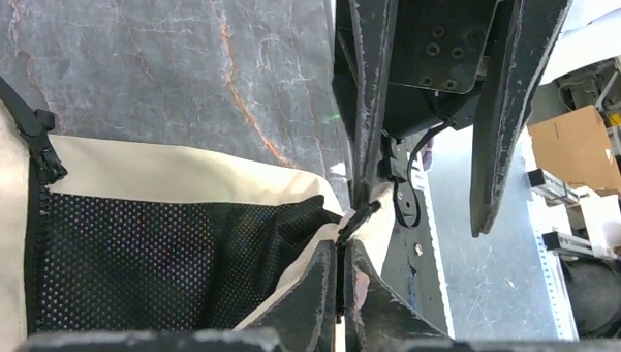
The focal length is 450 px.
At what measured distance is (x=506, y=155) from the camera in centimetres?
13.0

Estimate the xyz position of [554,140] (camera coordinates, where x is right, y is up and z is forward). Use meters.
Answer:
(1.606, 0.236, 2.819)

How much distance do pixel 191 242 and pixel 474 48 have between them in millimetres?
160

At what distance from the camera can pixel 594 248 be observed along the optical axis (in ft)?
2.87

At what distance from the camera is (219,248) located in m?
0.24

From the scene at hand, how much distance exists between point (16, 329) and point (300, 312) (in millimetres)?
144

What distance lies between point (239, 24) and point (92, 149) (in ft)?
0.53

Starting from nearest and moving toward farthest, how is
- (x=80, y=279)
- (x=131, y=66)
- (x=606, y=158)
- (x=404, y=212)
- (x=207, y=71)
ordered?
1. (x=80, y=279)
2. (x=131, y=66)
3. (x=207, y=71)
4. (x=404, y=212)
5. (x=606, y=158)

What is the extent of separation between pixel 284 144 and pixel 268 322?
0.834 ft

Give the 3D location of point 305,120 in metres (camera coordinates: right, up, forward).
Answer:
(-0.003, 0.043, 0.352)

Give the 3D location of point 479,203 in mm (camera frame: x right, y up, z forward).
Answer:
(52, -8, 132)

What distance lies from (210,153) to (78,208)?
0.229 feet

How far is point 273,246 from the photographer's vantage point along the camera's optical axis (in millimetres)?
273

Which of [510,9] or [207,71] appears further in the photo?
[207,71]

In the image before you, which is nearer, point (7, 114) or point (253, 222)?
point (7, 114)

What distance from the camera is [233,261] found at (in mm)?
247

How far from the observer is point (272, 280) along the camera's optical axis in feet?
0.87

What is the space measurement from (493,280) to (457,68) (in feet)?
1.34

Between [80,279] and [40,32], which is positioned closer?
[80,279]

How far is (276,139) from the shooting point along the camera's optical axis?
0.32 m

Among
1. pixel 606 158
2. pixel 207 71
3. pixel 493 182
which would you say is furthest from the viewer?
pixel 606 158

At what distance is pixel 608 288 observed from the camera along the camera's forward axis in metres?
0.84

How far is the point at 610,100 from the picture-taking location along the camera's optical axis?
5.35 m
